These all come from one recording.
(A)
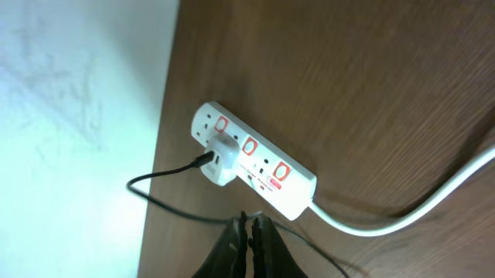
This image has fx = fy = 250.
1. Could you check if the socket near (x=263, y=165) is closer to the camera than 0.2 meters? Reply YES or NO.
NO
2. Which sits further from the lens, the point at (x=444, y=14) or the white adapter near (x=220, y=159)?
The white adapter near (x=220, y=159)
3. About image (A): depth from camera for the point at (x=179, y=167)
0.498 meters
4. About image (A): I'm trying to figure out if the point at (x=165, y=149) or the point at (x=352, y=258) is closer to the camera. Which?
The point at (x=352, y=258)
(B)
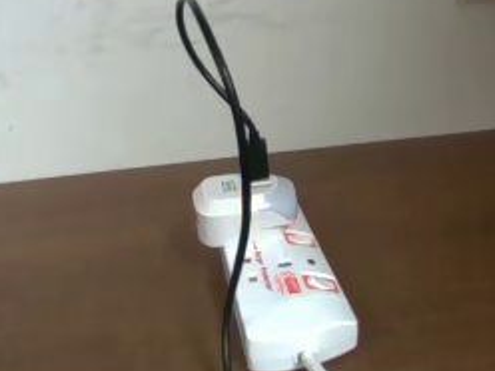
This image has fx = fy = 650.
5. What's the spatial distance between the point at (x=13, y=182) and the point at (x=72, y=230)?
0.128 meters
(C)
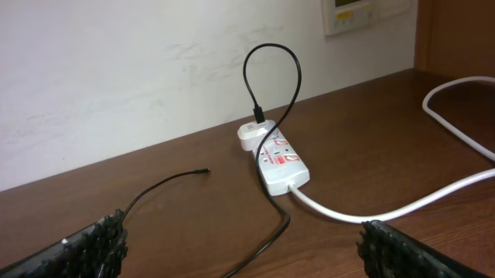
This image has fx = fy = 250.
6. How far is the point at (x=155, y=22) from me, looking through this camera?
0.510 meters
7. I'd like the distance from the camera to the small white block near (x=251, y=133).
0.429 meters
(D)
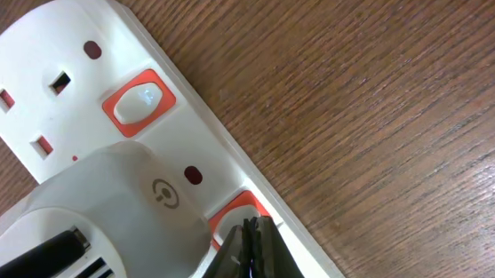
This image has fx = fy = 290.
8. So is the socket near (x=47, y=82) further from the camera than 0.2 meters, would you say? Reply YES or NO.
NO
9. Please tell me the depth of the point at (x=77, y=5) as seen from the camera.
0.097 meters
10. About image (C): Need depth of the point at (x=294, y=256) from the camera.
0.272 meters
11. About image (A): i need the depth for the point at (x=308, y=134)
0.307 meters
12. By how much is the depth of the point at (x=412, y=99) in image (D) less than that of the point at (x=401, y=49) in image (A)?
0.121 meters
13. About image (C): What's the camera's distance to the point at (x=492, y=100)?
0.445 meters
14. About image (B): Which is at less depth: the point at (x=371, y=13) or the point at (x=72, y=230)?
The point at (x=72, y=230)
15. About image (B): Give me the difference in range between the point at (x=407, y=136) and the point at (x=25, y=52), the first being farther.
0.097 meters
